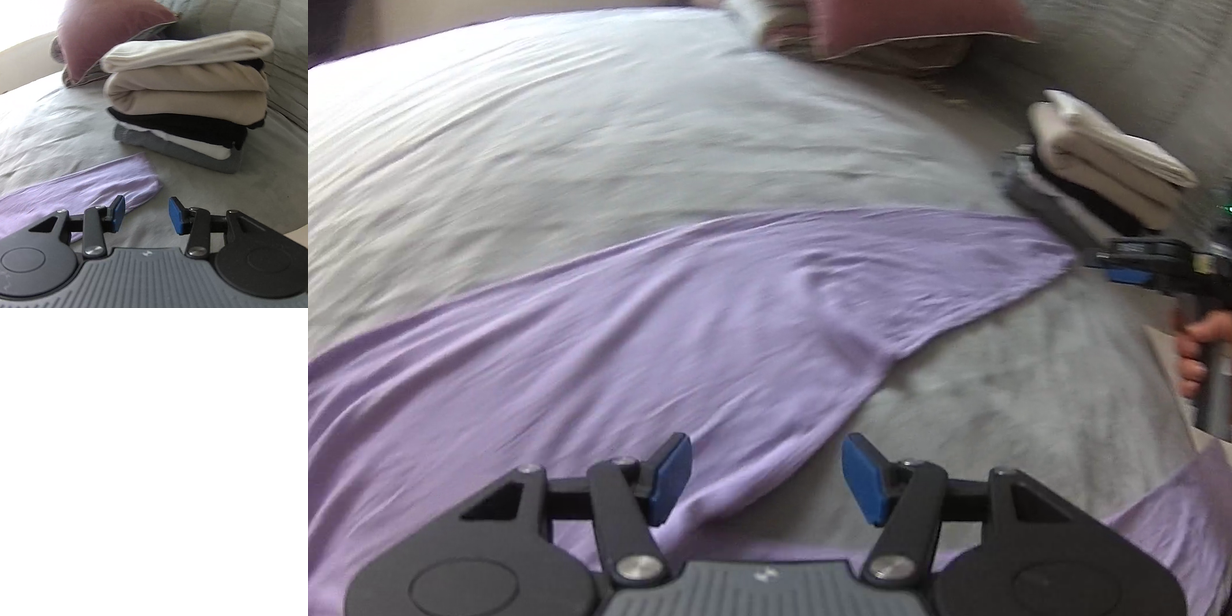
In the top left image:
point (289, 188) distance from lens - 7.5 in
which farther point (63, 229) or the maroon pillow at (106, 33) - the maroon pillow at (106, 33)
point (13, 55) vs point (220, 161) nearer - point (220, 161)
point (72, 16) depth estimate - 17.3 in
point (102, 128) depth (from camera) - 13.6 in
